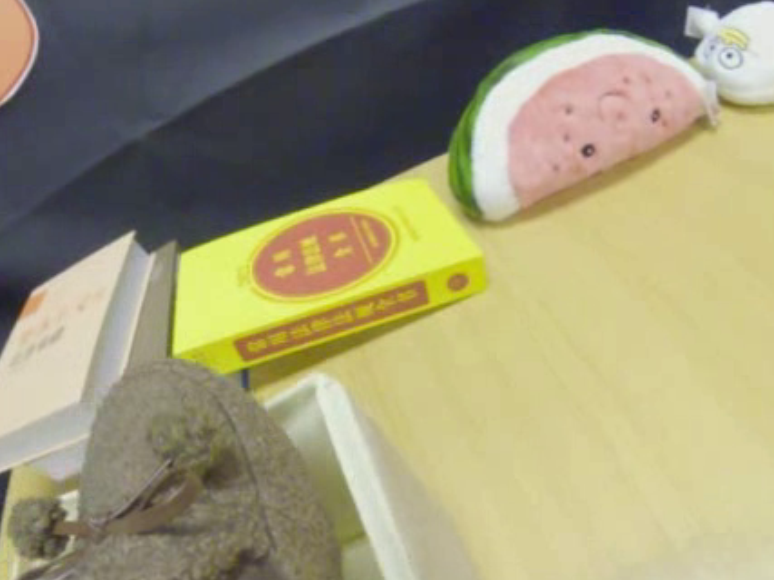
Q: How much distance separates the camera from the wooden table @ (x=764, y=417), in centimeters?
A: 29.7 cm
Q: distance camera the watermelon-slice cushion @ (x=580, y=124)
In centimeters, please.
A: 46.1 cm
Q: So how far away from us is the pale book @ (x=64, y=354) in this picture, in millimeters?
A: 478 mm
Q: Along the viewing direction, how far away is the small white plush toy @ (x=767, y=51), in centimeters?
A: 41.4 cm
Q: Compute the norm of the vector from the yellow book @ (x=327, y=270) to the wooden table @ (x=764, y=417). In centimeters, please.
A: 36.2 cm
